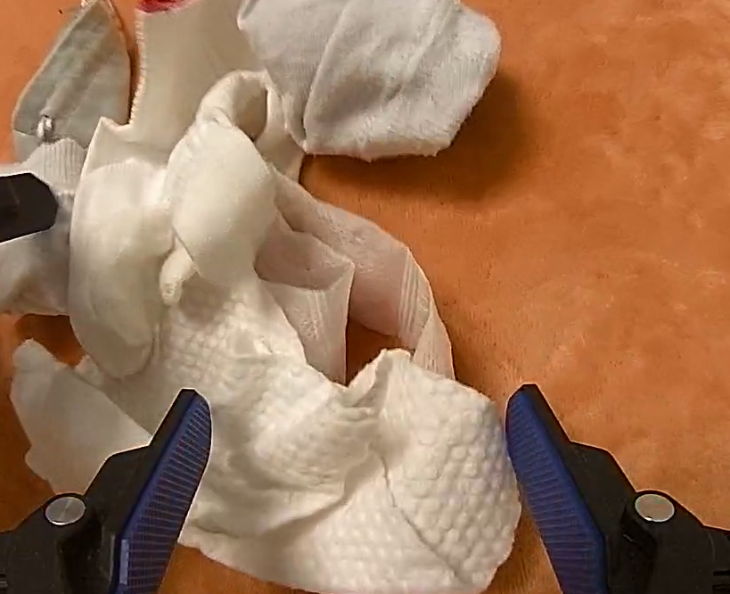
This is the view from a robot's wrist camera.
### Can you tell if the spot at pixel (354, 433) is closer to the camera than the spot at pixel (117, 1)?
Yes

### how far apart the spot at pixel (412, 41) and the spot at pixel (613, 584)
12.6 cm

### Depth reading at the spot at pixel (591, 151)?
15.3 cm

